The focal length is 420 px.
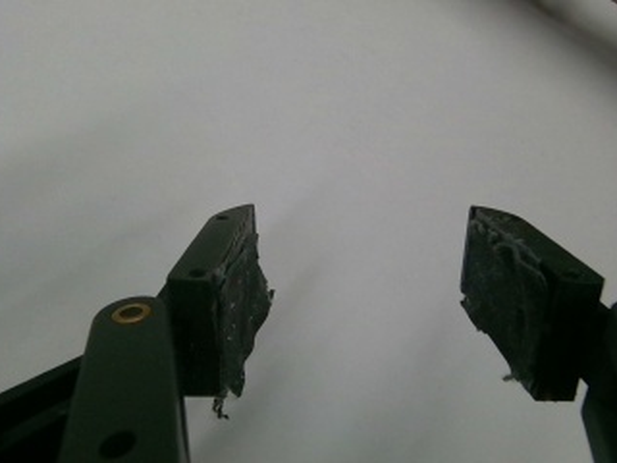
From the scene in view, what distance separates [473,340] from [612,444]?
0.10m

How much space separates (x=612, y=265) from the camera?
203 mm

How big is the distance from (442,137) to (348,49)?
0.07m

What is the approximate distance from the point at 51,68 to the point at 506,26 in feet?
0.91

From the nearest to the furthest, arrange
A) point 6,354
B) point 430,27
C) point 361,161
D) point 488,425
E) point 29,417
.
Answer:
point 29,417, point 6,354, point 488,425, point 361,161, point 430,27

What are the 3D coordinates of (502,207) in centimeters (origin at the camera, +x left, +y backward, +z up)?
(-9.5, -20.2, 1.2)

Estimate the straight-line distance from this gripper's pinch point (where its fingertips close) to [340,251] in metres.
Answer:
0.06

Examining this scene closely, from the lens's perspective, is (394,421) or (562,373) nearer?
(562,373)

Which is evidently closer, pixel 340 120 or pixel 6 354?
pixel 6 354

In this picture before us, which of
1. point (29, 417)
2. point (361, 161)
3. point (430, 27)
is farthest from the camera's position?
point (430, 27)

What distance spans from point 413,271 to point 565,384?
0.10m

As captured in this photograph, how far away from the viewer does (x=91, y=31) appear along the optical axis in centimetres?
19.0

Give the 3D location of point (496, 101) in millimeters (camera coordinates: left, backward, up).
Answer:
(-110, -242, 76)

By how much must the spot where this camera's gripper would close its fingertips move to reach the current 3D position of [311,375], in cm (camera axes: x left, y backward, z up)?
(1.2, -3.1, -4.7)

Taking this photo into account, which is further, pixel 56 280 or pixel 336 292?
pixel 336 292

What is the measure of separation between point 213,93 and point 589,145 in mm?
219

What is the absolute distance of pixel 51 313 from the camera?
0.431 feet

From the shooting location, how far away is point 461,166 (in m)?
0.21

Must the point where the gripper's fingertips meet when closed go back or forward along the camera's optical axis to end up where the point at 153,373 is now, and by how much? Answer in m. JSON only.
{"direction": "back", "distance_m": 0.055}

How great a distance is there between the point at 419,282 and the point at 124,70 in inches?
6.14

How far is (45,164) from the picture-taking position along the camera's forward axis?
0.507ft

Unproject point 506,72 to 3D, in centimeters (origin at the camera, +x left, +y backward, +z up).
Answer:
(-12.4, -25.9, 10.0)

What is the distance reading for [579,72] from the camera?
0.28 metres

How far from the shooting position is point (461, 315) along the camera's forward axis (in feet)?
0.55

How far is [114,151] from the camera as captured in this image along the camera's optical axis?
0.16m

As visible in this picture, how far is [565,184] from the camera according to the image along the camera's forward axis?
0.731 feet

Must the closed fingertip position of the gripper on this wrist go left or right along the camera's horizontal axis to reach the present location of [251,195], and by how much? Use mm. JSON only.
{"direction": "left", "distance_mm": 36}
